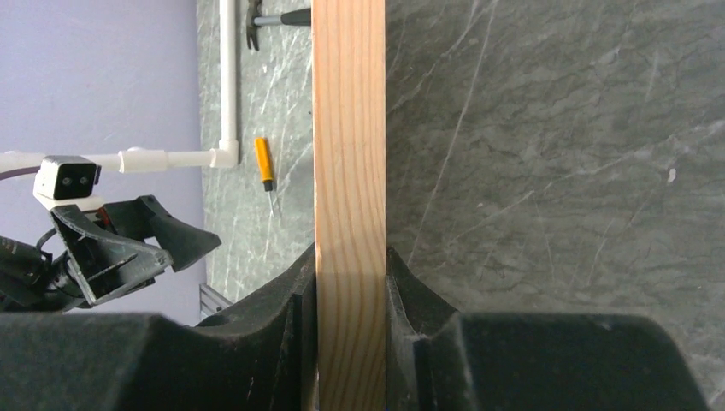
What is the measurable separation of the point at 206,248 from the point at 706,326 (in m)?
0.43

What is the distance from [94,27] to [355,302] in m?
0.89

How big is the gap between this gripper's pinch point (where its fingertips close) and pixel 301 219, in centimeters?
39.2

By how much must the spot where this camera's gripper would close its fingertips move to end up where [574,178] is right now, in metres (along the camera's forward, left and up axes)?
(0.107, -0.148, 0.036)

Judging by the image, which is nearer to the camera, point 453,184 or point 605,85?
point 605,85

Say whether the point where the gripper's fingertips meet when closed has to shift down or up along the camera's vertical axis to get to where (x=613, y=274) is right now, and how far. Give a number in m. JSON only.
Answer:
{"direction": "down", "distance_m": 0.028}

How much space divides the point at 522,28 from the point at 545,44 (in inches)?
0.91

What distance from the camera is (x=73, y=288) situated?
0.39 metres

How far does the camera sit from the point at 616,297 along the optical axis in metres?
0.24

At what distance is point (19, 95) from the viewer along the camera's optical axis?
654 millimetres

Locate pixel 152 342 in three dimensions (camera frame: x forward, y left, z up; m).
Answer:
(0.035, 0.021, -0.013)

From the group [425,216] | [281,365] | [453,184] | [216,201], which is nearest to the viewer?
[281,365]

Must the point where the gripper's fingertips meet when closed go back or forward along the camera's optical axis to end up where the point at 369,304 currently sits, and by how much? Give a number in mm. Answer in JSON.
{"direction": "back", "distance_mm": 43}

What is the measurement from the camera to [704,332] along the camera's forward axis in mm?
210

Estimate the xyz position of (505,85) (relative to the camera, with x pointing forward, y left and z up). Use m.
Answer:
(0.289, -0.107, 0.093)

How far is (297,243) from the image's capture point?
54.4cm

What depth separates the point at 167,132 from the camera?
81.1 centimetres

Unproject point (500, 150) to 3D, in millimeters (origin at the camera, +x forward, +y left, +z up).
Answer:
(296, -105, 43)

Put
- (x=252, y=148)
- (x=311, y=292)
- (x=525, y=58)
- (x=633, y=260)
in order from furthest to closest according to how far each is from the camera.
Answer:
1. (x=252, y=148)
2. (x=525, y=58)
3. (x=633, y=260)
4. (x=311, y=292)

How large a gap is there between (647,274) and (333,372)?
0.719 feet

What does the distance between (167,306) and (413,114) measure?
77.7 cm

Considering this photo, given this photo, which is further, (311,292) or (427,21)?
(427,21)

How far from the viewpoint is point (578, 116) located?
25.2 centimetres

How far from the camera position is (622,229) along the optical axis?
236 mm

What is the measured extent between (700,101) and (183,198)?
2.884 feet

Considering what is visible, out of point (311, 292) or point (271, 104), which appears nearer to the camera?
point (311, 292)

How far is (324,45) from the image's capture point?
0.336 feet
